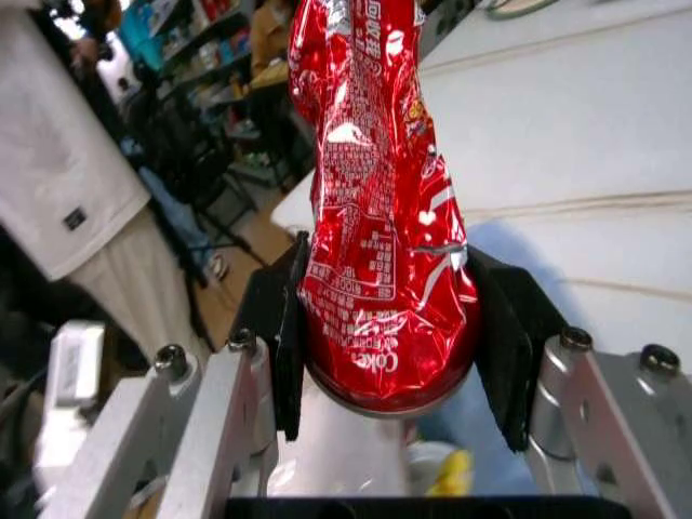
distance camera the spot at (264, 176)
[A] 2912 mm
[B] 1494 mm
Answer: A
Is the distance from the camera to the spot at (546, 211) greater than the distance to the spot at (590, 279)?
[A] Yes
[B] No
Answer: A
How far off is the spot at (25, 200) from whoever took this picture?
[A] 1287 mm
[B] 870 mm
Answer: B
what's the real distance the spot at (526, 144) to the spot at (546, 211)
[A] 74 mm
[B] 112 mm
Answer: B
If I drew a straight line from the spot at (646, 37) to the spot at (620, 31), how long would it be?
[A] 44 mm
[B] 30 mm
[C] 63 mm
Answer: A
